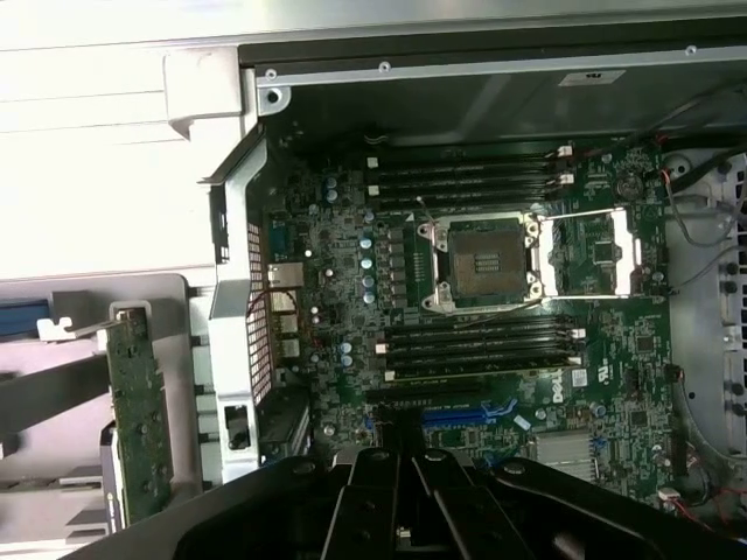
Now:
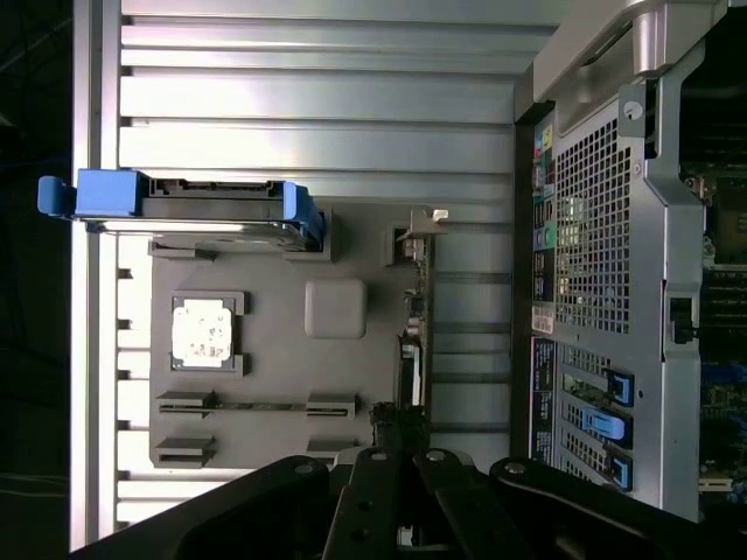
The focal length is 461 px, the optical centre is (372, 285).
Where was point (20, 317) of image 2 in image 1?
out of view
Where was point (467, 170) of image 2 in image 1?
hidden
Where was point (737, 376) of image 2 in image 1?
[481, 418]
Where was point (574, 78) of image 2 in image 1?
hidden
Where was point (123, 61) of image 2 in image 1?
out of view
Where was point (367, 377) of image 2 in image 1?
hidden
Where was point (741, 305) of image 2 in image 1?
[485, 346]
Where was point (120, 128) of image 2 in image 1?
out of view
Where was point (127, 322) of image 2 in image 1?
out of view
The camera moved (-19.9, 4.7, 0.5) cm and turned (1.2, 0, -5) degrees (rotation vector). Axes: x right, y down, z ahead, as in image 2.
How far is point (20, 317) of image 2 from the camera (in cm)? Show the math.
Match in image 1: out of view, so can't triangulate
Depth ≈ 118.1 cm
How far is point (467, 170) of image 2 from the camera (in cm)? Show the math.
Match in image 1: hidden, so can't triangulate
Depth ≈ 36.2 cm
